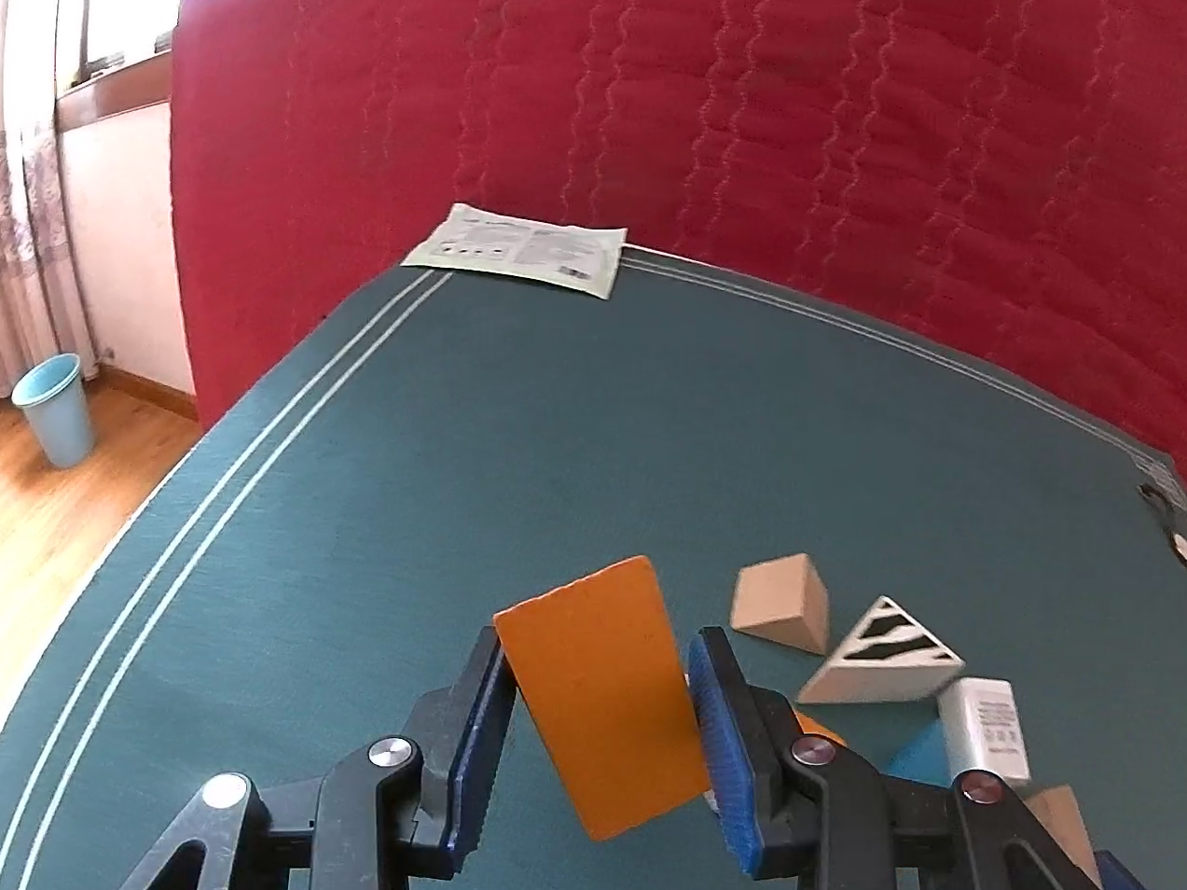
Would the orange block seen at (591, 651) go between two walls 40 millimetres apart? (Y/N)
Y.
Give me the depth of the orange block seen at (591, 651). Give it in millimetres.
About 99 millimetres.
